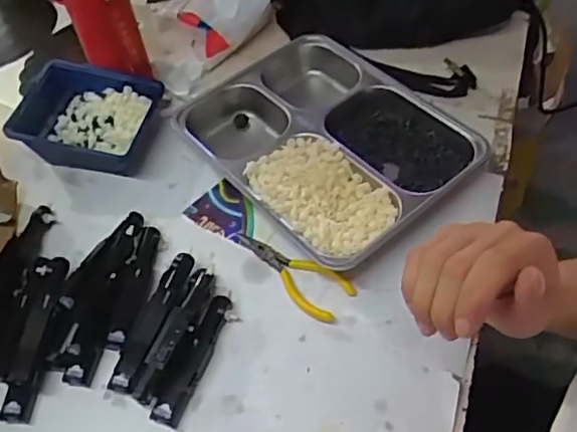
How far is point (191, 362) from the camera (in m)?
0.49
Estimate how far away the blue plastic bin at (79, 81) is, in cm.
65.3
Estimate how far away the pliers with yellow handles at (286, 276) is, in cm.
54.9
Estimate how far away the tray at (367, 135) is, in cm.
62.4
